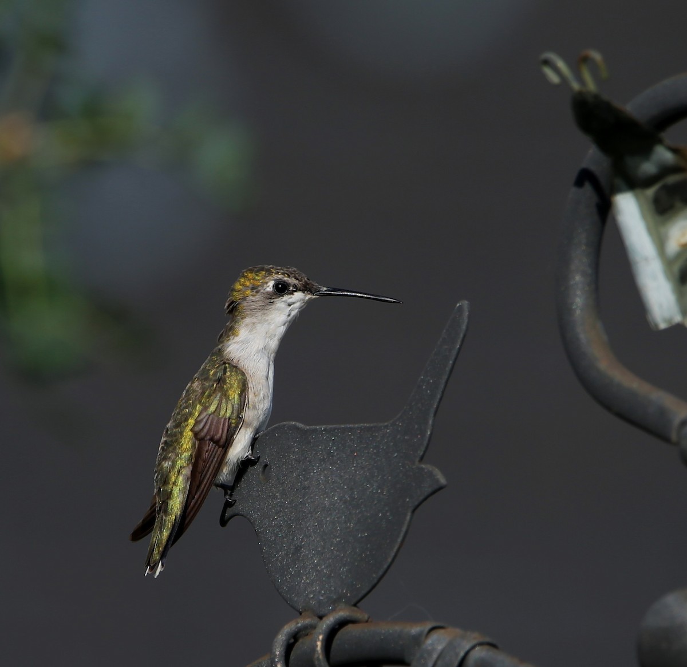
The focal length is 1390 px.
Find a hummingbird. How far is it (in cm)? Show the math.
Position in the image: (225, 402)
Opposite edges: (145, 573), (294, 271)
Span in the image = sqrt((294 - 145)^2 + (573 - 271)^2) = 337 px
Real span: about 7.0 cm
Depth = focal length * real span / span in the image = 1390 * 7.0 / 337 = 28.9 cm
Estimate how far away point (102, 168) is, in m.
0.26
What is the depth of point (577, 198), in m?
0.19
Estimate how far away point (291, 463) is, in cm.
20.9
